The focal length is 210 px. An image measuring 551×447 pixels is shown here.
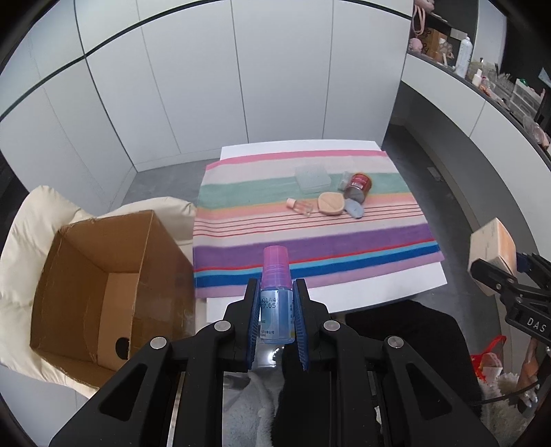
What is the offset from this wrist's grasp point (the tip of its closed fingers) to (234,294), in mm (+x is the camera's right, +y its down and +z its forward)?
(-76, 83, 259)

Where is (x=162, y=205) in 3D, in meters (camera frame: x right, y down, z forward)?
(-0.256, -0.064, 0.433)

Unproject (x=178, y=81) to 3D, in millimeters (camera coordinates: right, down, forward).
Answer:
(-513, -812, 830)

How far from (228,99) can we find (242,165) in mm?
680

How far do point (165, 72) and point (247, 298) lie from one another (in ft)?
4.063

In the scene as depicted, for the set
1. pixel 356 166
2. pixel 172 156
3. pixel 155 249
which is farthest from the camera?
pixel 172 156

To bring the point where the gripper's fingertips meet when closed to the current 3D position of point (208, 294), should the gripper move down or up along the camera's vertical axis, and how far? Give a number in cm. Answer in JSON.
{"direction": "down", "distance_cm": 8.6}

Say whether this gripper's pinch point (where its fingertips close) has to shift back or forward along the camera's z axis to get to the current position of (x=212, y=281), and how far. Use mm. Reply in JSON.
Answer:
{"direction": "forward", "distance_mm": 270}

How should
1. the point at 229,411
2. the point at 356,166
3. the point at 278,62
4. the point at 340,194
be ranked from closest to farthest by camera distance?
1. the point at 229,411
2. the point at 340,194
3. the point at 356,166
4. the point at 278,62

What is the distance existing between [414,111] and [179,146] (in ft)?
6.588

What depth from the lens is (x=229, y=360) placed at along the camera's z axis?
66 mm

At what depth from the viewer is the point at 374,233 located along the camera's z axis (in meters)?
0.450

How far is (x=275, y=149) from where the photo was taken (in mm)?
625

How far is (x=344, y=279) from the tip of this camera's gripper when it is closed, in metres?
0.307

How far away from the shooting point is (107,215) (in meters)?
0.424

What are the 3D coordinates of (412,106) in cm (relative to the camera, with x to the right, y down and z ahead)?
(129.8, -119.0, 139.3)

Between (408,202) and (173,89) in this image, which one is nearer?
(408,202)

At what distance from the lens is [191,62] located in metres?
0.749

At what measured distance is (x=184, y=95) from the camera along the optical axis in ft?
2.978

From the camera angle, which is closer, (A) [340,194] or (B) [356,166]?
(A) [340,194]

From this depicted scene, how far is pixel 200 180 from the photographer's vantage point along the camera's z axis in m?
1.218

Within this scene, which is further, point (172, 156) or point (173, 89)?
point (172, 156)

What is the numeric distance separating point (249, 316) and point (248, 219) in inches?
15.88

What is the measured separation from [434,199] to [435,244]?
3.136 ft

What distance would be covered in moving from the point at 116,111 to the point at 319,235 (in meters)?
1.398

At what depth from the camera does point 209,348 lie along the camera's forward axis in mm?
65

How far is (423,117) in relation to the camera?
1300 millimetres
